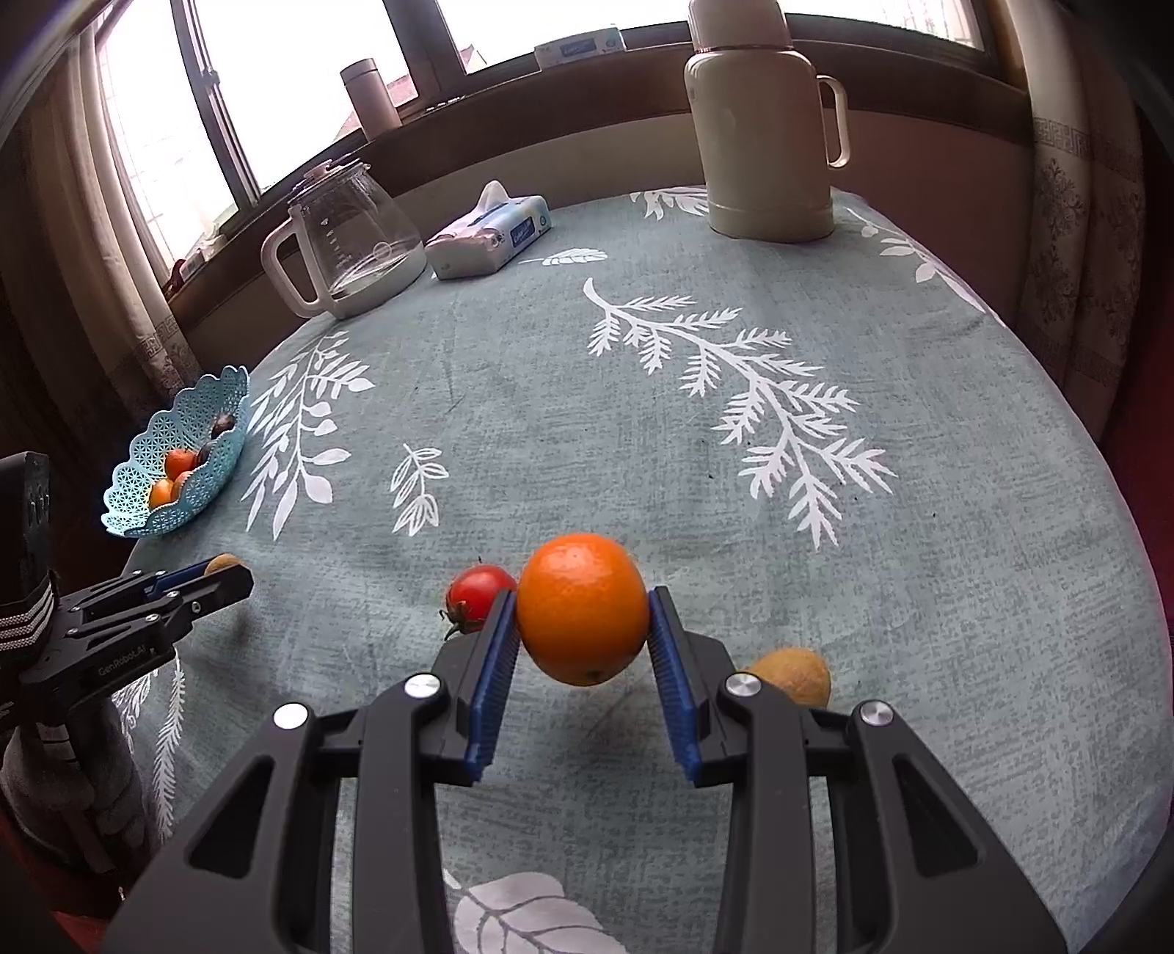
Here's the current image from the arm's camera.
Operator: Exceeds 7 cm in width: the orange at pixel (580, 591)?
Robot: No.
Operator: Tell me which of the red tomato at pixel (470, 594) and the yellowish fruit at pixel (797, 671) sits nearer to the lens.
Robot: The yellowish fruit.
Operator: Quick one: depth of the orange at pixel (580, 591)?
Robot: 10.4 cm.
